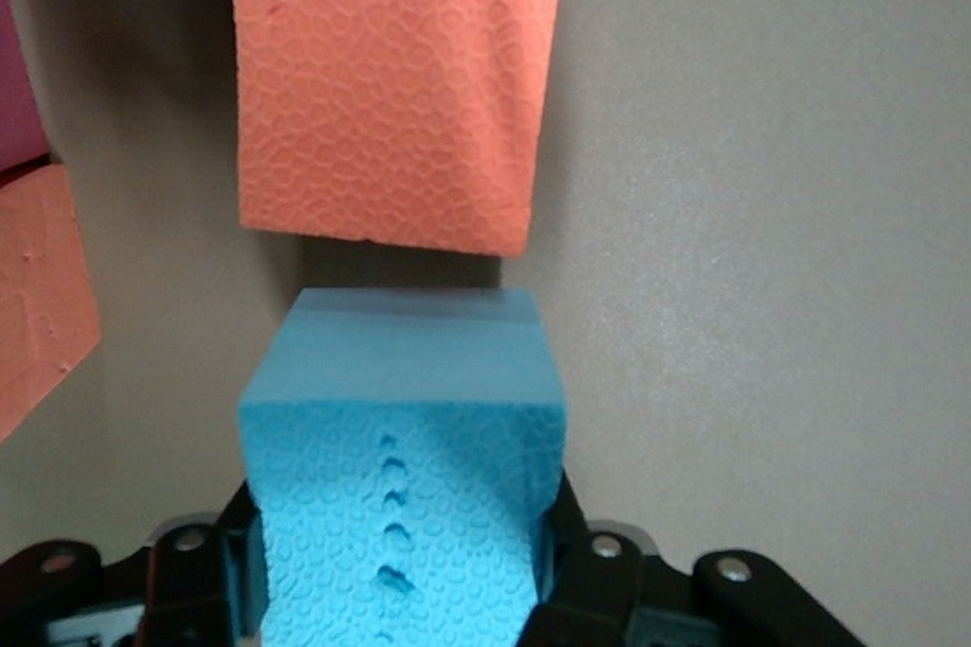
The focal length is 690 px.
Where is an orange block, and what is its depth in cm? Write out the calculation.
Location: (393, 44)
Edge pixels: (241, 71), (542, 98)
Span in the image = sqrt((542 - 241)^2 + (98 - 71)^2) = 302 px
Physical span ≈ 5.6 cm
Depth = focal length * physical span / span in the image = 690 * 5.6 / 302 = 12.8 cm
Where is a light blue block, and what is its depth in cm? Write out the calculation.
Location: (402, 413)
Edge pixels: (247, 475), (559, 475)
Span in the image = 559 - 247 = 312 px
Physical span ≈ 5.7 cm
Depth = focal length * physical span / span in the image = 690 * 5.7 / 312 = 12.6 cm
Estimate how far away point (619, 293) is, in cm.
20.3
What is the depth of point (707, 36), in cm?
17.6
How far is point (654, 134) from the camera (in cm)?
18.5
